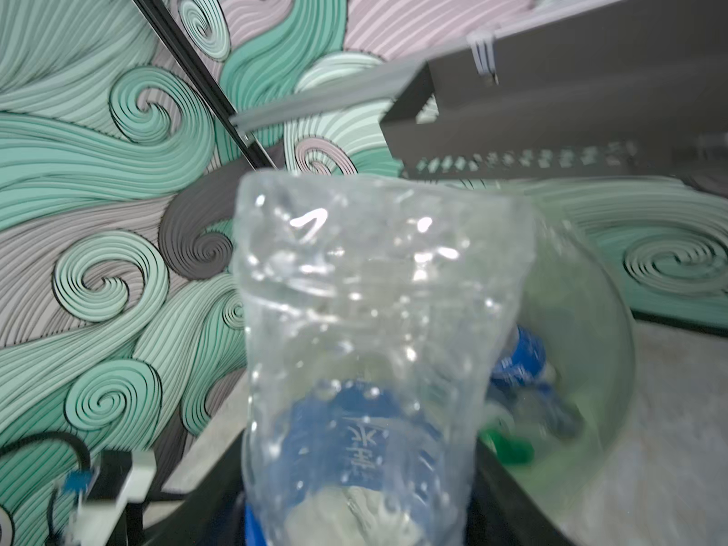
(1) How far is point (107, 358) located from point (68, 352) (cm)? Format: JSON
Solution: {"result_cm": 5.8}
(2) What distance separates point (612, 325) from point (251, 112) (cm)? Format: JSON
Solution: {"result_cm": 63.7}
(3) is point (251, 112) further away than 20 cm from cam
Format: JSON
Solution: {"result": true}
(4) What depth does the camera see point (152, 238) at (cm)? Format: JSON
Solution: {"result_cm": 58.9}
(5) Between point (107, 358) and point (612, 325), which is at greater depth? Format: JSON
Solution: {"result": "point (107, 358)"}
